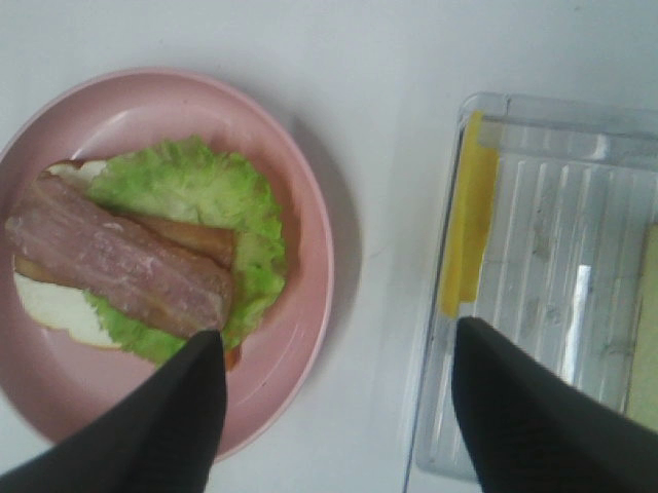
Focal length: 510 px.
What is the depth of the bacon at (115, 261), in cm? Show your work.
Physical size ≈ 13.3 cm
Opposite edges: (14, 206), (225, 320)
Apparent size = √((225 - 14)² + (320 - 206)²) = 240 px
Depth = focal length × physical size / apparent size = 510 × 13.3 / 240 = 28.3 cm
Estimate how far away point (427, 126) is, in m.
0.28
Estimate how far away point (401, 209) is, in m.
0.28
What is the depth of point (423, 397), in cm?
27.9
